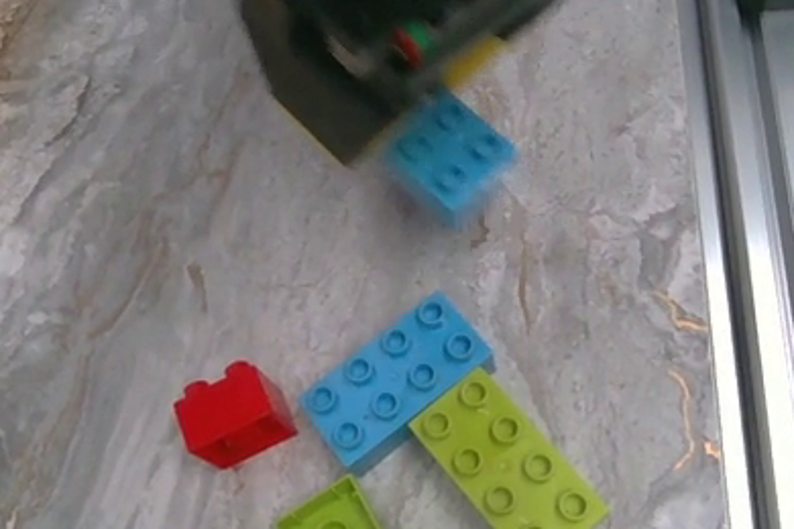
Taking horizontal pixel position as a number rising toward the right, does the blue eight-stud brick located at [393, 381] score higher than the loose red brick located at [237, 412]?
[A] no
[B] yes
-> B
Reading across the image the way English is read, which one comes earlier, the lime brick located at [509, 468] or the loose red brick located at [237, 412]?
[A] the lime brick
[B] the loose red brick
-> B
